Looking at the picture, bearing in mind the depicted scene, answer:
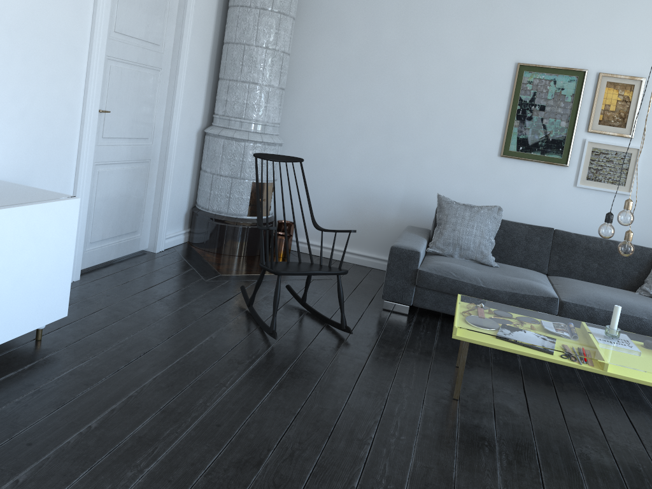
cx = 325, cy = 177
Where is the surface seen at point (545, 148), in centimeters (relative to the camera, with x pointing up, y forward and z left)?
(25, 480, -188)

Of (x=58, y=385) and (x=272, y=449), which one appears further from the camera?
(x=58, y=385)

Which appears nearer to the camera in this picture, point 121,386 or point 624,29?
point 121,386

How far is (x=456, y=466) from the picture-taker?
2271 mm

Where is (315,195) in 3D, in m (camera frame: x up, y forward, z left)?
(-0.17, 5.36, 0.10)

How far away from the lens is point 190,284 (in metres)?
3.98

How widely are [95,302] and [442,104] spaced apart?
10.6 ft

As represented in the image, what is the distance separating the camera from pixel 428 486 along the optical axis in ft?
6.94

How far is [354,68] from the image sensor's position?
17.0 feet

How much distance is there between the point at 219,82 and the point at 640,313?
3690 mm

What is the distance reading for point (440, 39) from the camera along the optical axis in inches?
196

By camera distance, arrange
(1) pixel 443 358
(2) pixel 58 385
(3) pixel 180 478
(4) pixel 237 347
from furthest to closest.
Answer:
(1) pixel 443 358, (4) pixel 237 347, (2) pixel 58 385, (3) pixel 180 478

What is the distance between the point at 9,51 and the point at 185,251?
92.4 inches

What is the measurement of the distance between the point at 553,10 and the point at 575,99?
0.77 meters

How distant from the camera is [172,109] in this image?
450 cm

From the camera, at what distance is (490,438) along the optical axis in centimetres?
253

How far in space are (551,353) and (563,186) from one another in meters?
2.42

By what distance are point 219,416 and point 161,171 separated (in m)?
2.59

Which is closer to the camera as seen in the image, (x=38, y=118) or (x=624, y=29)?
(x=38, y=118)

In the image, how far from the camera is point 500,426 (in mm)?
2654

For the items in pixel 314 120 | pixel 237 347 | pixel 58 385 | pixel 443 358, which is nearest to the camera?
pixel 58 385

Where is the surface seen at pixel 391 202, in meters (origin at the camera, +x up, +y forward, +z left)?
(-0.23, 5.17, -0.61)

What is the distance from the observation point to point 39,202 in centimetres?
254
